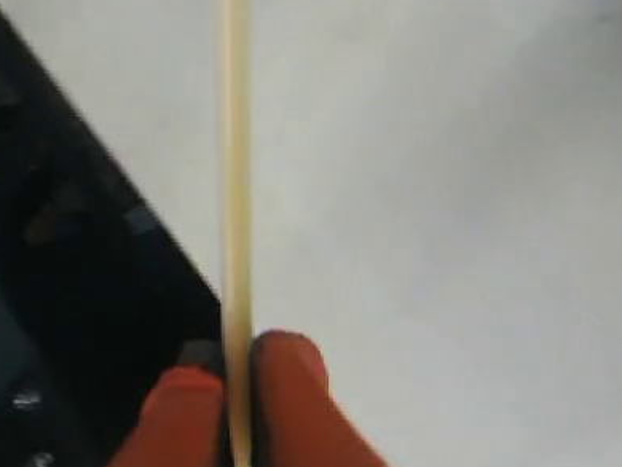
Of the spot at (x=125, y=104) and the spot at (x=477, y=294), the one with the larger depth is the spot at (x=125, y=104).
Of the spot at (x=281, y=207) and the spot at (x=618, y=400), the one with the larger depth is the spot at (x=281, y=207).
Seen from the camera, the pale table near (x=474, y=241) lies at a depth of 26.2 cm.
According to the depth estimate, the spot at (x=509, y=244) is 25.7 cm from the camera.
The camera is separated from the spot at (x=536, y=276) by 25.4 cm.
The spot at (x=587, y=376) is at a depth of 24.8 cm.
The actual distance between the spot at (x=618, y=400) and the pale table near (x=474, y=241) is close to 6.1 cm.
